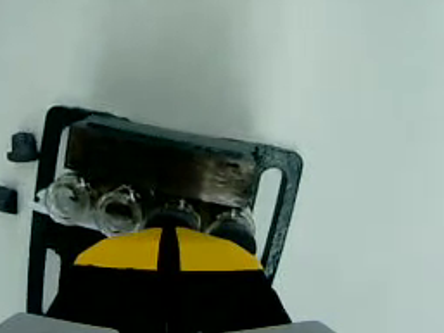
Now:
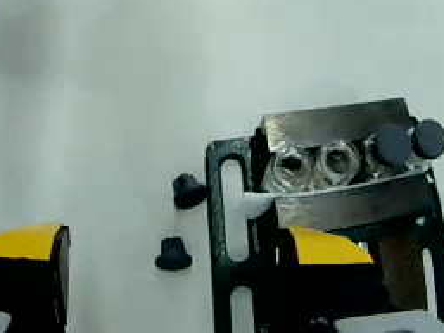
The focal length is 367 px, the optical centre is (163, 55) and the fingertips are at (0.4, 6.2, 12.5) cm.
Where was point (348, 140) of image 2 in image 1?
[144, 193]
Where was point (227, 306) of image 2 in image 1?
[36, 260]
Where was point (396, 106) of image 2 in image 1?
[233, 172]
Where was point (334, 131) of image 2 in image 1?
[141, 172]
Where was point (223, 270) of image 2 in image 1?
[39, 229]
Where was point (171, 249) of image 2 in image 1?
[1, 197]
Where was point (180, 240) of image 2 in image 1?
[12, 192]
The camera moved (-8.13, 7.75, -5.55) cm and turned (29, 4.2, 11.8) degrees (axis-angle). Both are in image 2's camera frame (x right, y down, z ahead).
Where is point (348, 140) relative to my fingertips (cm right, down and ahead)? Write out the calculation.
Match in image 1: (144, 193)
Lens distortion: large, but it has little effect on this depth
Corrected for the turn = (144, 193) rotated by (-29, -4.2, -11.8) degrees = (169, 492)
Parallax in y = 492 − 140 = 352 px
Pixels from centre = 492 − 55 = 437 px
Depth = (focal length × move down − pixels from centre × move ahead) ÷ parallax = (367 × 7.75 − 437 × (-5.55)) ÷ 352 = (2844.25 − (-2425.35)) ÷ 352 = 5269.6 ÷ 352 = 15.0 cm
Right of the camera ≈ 8.5 cm
Down from the camera ≈ 3.9 cm
From the fingertips = (right, down, depth) − fingertips = (8.5, 3.9, 15.0) − (0.4, 6.2, 12.5) = (8.1, -2.3, 2.5) cm
Between the fingers? no
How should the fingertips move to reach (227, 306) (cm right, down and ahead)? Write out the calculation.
Match in image 1: (36, 260)
Lens distortion: too large to triangulate
Depth ≈ 14.8 cm
Right of the camera ≈ 3.1 cm
Down from the camera ≈ 12.3 cm
From the fingertips = (right, down, depth) − fingertips = (3.1, 12.3, 14.8) − (0.4, 6.2, 12.5) = (2.7, 6.1, 2.3) cm
Between the fingers? no
